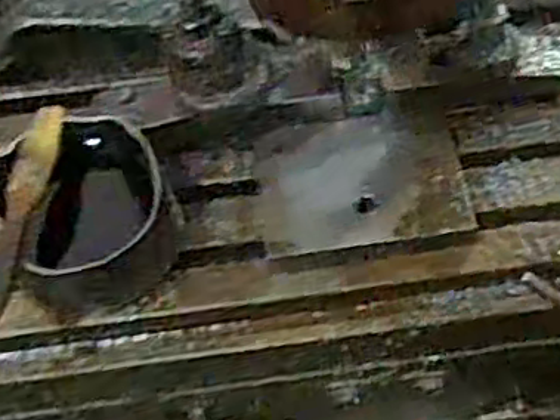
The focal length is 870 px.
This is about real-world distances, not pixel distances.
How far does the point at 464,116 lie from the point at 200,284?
204 mm

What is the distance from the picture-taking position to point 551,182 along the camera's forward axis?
557mm

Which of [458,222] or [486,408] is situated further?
[486,408]

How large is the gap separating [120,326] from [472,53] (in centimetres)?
28.3

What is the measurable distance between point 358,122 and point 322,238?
8.7 cm

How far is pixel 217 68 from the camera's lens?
1.802 ft

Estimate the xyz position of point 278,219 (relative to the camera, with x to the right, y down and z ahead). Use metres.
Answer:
(0.000, 0.006, 0.543)

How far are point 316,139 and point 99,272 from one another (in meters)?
0.158

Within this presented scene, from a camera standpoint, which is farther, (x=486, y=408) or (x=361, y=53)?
(x=486, y=408)

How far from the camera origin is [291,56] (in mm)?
559

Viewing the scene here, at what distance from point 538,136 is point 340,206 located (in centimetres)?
14.8

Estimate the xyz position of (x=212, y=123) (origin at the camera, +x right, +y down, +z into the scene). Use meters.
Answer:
(-0.042, -0.054, 0.558)

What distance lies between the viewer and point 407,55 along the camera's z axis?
0.566 metres

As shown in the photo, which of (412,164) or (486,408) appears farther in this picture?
(486,408)

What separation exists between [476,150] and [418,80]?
6.0 centimetres

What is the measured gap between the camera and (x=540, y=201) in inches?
21.46

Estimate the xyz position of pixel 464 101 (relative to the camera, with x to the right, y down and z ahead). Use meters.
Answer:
(0.123, -0.072, 0.569)

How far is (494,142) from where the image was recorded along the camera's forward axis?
57.1 cm

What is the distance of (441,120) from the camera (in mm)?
570

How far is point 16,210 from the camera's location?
0.513 metres

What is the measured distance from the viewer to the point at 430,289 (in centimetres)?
53.9
